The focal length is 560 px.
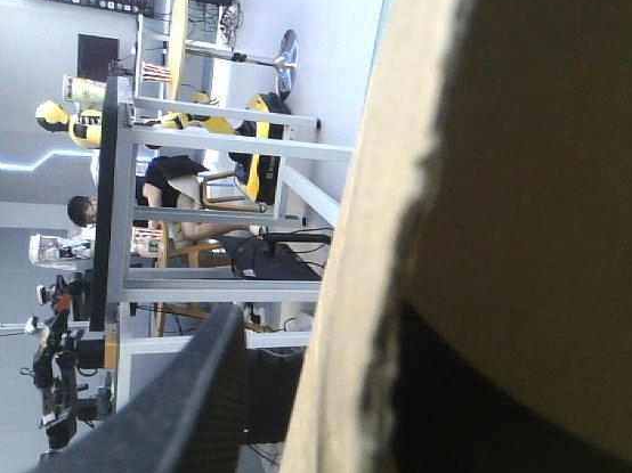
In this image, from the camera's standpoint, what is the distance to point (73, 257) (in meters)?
1.777

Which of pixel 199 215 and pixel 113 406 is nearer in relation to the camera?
pixel 113 406

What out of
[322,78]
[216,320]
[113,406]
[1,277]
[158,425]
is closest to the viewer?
[158,425]

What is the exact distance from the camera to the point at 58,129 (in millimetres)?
2953

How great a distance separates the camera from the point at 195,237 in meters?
2.975

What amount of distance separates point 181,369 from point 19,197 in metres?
4.910

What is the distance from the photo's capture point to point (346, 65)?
2376 mm

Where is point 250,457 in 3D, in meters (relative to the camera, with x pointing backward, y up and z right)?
(-2.967, -1.118, -0.334)

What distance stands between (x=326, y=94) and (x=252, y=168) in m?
0.787

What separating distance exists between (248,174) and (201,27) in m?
1.842

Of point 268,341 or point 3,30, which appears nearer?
point 268,341

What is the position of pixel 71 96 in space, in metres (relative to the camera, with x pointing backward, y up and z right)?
(-2.218, 0.563, -0.979)

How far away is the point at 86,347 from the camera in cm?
189.8

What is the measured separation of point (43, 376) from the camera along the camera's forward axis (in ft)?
6.097

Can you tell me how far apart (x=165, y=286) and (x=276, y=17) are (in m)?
2.057

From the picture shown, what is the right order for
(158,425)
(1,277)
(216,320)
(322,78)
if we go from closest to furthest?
1. (158,425)
2. (216,320)
3. (322,78)
4. (1,277)

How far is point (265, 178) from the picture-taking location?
3.099 m

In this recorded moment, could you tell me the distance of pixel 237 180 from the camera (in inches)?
136.01

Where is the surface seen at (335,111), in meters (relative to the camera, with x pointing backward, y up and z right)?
(-2.470, 0.558, 0.089)

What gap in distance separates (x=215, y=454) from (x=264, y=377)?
2237mm

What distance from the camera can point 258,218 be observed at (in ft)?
9.281

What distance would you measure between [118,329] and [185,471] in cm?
197.6
